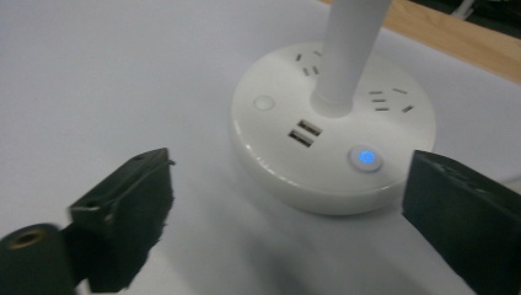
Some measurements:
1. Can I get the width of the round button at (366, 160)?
15 millimeters.
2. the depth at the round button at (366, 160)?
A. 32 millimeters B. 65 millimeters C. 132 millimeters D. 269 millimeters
C
